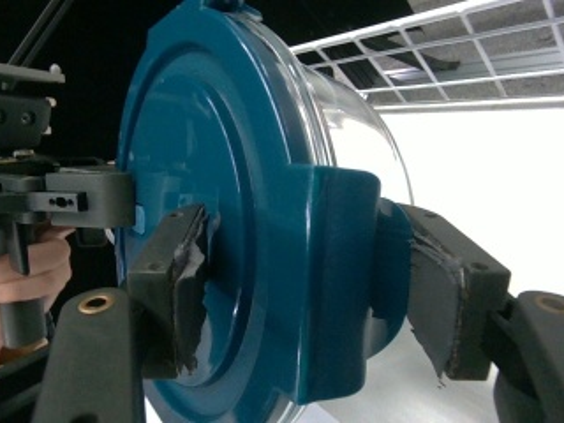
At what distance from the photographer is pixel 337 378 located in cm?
7.6

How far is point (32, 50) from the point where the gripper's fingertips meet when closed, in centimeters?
110.6

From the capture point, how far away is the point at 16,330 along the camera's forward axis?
238 millimetres

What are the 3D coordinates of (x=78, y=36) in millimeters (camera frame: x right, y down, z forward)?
(-541, -467, 992)

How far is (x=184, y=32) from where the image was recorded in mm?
112

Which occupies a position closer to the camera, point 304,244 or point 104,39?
point 304,244

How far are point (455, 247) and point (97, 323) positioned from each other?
0.213ft

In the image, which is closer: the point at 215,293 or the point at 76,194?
the point at 215,293

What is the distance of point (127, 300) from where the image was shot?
63 millimetres

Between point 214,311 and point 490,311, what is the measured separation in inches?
2.43

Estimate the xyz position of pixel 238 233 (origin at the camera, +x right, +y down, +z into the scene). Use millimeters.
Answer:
(-10, 5, 85)

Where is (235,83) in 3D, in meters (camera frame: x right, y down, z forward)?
(-0.011, -0.030, 0.090)

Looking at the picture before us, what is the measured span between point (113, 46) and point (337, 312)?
1197mm

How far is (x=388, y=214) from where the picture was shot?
8.9 centimetres

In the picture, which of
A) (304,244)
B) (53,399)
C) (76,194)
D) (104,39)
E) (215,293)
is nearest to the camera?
(53,399)

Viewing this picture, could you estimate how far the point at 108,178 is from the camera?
0.163 m

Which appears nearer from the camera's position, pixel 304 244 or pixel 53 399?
pixel 53 399

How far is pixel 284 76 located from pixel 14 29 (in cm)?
113.2

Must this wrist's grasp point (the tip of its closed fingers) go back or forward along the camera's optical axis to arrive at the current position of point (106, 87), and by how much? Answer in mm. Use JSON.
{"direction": "forward", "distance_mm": 954}

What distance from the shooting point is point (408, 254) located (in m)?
0.085

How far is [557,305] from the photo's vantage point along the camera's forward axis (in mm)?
66

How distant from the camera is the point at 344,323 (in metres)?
0.075

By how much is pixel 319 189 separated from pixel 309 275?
0.63 inches

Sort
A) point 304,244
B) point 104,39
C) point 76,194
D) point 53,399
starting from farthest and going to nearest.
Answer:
point 104,39, point 76,194, point 304,244, point 53,399

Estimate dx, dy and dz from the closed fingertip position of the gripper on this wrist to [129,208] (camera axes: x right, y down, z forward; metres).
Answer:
(-0.076, -0.008, 0.064)

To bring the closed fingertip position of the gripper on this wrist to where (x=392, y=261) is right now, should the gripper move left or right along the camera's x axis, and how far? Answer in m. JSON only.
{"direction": "right", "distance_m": 0.020}

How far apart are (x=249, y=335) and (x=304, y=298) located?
0.023 metres
